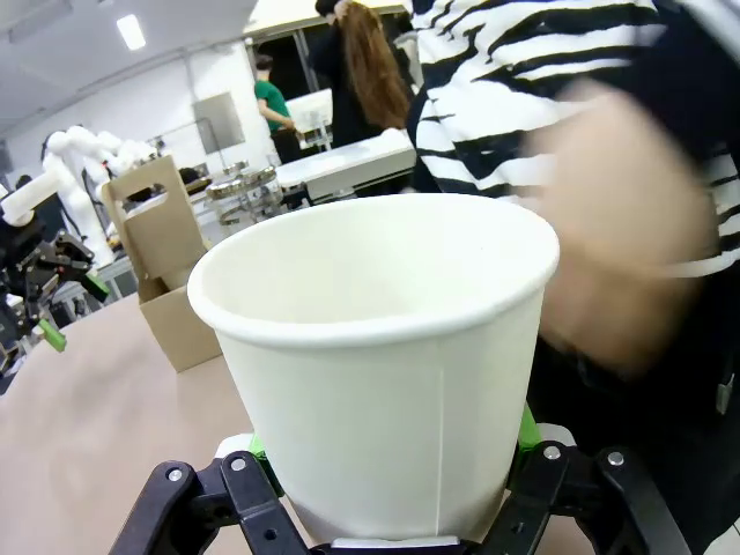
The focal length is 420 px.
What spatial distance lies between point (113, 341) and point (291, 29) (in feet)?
21.115

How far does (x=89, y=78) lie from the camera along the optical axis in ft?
14.329

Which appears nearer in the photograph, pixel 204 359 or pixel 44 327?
pixel 44 327

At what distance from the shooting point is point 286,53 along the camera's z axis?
5672 millimetres

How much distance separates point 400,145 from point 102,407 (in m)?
1.421

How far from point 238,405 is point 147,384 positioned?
155 mm

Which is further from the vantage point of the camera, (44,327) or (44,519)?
(44,327)

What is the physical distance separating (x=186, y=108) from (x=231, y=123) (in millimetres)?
741

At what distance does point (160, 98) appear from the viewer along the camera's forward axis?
522.6 cm

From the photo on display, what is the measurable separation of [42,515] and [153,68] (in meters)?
6.543

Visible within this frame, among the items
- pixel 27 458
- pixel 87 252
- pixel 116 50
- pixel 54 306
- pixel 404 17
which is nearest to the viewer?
pixel 27 458

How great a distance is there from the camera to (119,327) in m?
0.621

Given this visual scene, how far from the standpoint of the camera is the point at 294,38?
5.636m

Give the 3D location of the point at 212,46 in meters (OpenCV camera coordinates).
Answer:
(-2.367, -3.571, 5.266)

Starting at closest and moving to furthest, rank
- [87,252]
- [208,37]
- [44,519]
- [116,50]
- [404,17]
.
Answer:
[44,519], [87,252], [116,50], [208,37], [404,17]

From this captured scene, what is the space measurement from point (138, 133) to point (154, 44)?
1415mm

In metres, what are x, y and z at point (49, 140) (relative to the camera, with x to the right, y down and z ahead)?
(-1.552, -0.702, 1.513)

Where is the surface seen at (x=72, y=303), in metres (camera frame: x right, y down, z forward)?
(-1.533, 0.090, 1.779)

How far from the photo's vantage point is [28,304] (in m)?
0.335

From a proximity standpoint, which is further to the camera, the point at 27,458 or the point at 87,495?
the point at 27,458

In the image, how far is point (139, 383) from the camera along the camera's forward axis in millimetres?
439

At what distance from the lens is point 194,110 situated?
548.1cm

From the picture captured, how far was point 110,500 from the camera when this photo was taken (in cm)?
27.1
